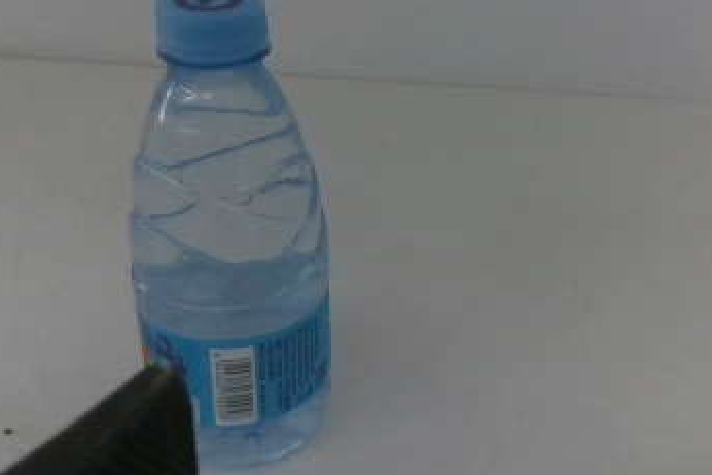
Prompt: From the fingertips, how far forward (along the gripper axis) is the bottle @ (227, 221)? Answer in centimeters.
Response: approximately 16.6 centimeters

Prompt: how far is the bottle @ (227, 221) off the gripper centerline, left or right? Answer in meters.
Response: left 0.070 meters

